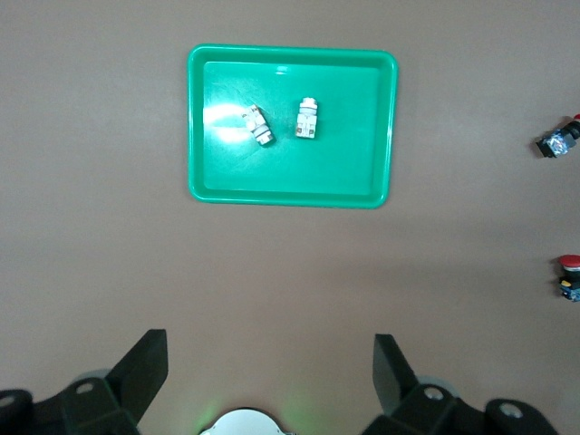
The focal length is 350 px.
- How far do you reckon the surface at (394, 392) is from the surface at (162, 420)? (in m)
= 0.733
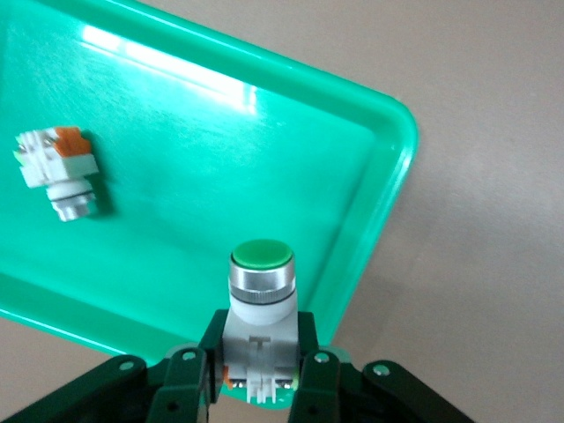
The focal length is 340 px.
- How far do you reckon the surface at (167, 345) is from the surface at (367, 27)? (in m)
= 0.284
